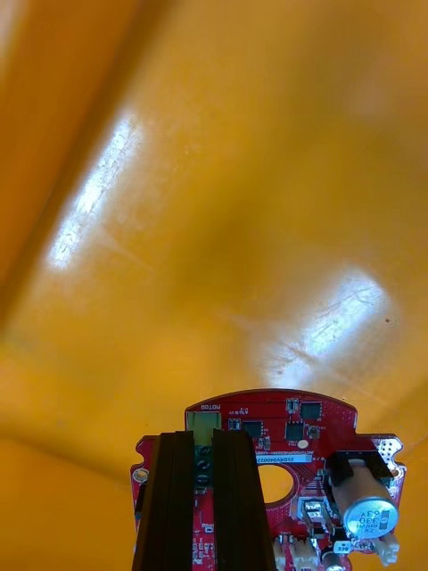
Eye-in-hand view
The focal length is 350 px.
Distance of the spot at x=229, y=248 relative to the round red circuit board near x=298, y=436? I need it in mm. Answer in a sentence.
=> Between the round red circuit board near x=298, y=436 and the spot at x=229, y=248, the distance is 83 mm.
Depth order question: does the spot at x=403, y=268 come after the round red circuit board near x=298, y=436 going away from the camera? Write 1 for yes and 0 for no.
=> 1
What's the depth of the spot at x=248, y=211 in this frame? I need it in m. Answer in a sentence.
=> The spot at x=248, y=211 sits 0.154 m from the camera.
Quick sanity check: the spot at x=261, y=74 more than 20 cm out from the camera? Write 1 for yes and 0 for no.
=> 0
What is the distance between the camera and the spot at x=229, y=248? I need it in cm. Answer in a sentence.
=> The spot at x=229, y=248 has a depth from the camera of 16.2 cm.
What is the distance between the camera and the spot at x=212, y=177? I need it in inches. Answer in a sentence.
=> From the lens, the spot at x=212, y=177 is about 5.8 in away.
